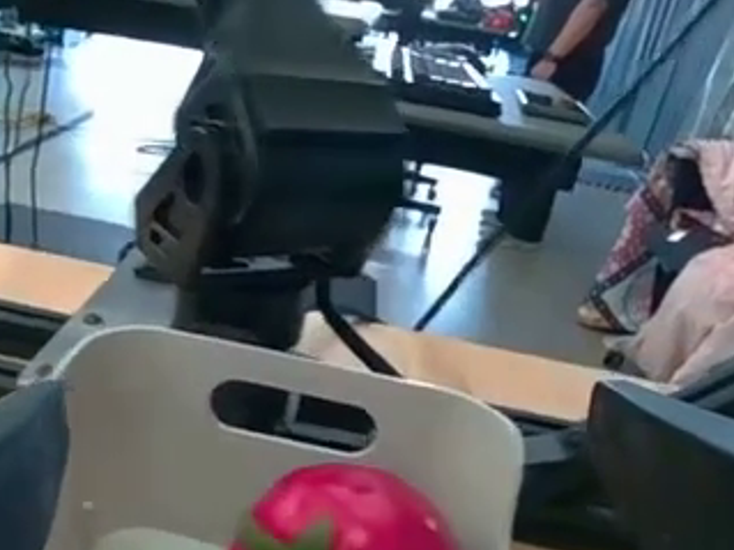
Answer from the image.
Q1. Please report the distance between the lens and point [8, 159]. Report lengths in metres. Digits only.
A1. 3.02

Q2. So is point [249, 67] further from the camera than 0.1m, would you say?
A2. yep

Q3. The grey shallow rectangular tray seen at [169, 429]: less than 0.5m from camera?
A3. yep

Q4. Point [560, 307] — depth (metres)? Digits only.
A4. 2.85

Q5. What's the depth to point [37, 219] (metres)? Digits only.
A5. 2.57

